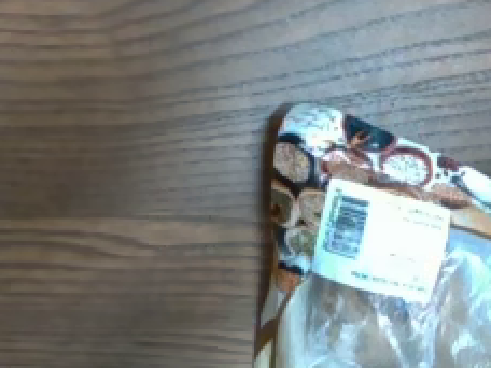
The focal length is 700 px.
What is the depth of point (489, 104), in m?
0.321
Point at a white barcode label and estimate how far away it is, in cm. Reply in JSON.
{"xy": [384, 229], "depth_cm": 27.1}
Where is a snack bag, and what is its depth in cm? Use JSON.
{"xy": [446, 270], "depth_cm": 27.1}
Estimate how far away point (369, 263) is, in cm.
27.2
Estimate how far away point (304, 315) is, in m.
0.288
